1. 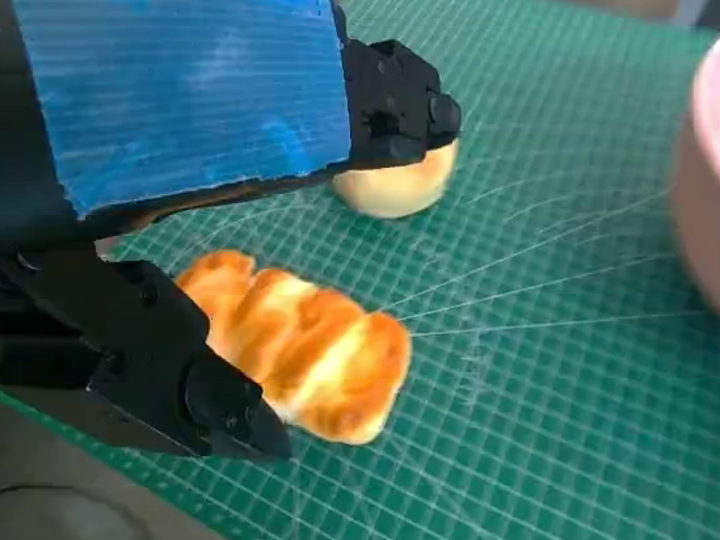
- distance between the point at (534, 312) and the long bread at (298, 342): 124 millimetres.
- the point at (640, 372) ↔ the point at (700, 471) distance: 45 millimetres.
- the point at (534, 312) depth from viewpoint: 260 millimetres.
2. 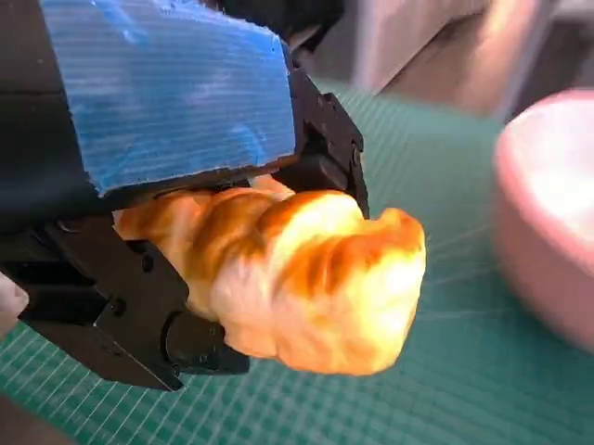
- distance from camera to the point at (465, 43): 2030 millimetres.
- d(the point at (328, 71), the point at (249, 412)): 1673 millimetres.
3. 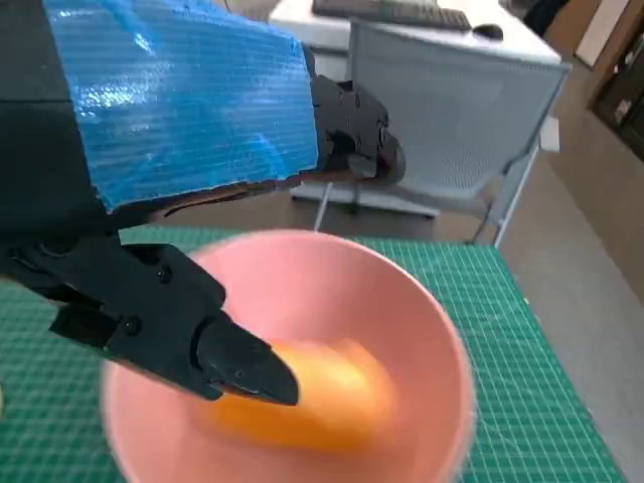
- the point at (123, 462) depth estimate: 164 millimetres.
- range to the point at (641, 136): 2239 millimetres.
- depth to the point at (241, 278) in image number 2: 93 millimetres.
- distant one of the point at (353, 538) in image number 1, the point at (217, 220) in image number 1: The point at (217, 220) in image number 1.
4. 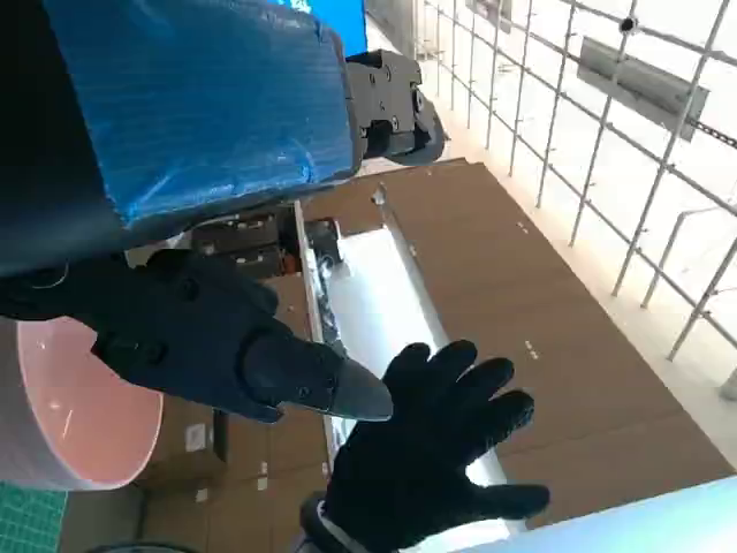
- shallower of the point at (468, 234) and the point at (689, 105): The point at (689, 105).
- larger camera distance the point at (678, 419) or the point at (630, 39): The point at (630, 39).
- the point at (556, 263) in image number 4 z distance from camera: 2774 millimetres.
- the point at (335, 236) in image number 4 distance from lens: 3171 millimetres.
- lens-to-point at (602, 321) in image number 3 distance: 1341 millimetres.
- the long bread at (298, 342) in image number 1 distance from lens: 210 millimetres.
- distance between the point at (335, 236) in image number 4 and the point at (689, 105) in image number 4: 2197 millimetres.
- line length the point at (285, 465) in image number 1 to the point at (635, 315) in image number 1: 184 millimetres.
